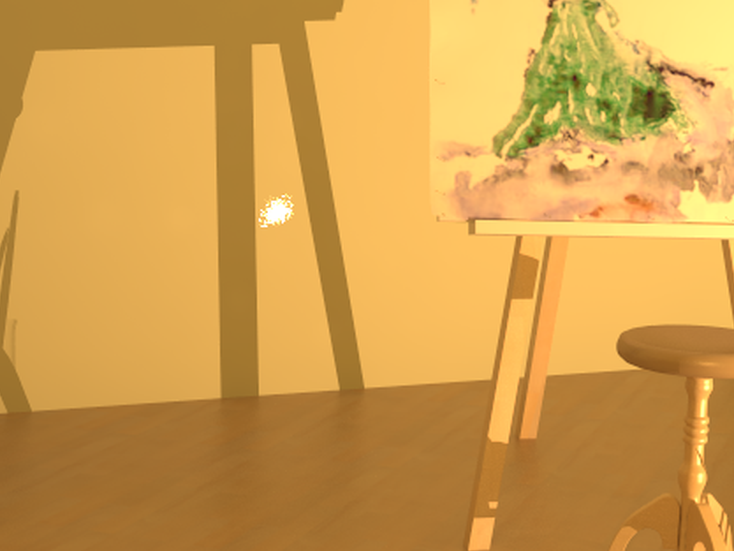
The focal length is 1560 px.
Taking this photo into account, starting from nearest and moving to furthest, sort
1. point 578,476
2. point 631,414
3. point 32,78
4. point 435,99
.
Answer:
point 435,99 < point 578,476 < point 32,78 < point 631,414

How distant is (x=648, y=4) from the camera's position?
3.55 metres

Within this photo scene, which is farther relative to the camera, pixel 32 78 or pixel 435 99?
pixel 32 78

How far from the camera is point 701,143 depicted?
3.55 m

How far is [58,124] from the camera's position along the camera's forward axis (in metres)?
4.59

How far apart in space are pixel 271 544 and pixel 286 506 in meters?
0.30

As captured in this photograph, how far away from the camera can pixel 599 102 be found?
11.5ft

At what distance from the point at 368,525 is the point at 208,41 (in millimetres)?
1734

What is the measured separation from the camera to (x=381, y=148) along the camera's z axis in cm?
500

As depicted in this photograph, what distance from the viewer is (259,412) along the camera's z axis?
473 cm

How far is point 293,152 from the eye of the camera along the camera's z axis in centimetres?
489

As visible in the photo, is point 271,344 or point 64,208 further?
point 271,344

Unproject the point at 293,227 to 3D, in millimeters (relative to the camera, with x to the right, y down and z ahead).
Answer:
(-227, -146, 4923)

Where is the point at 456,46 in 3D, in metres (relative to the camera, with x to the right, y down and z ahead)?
(0.20, -0.50, 3.47)

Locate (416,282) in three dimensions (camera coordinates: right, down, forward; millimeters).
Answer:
(163, 24, 5126)

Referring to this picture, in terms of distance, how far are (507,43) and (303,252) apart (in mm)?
1609

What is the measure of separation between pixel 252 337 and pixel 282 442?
24.1 inches

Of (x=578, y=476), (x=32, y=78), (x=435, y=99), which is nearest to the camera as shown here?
(x=435, y=99)

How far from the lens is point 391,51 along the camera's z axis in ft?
16.3

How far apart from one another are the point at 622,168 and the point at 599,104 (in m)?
0.15

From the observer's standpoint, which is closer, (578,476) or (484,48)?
(484,48)

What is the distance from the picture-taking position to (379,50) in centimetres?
495

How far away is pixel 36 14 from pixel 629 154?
6.13ft
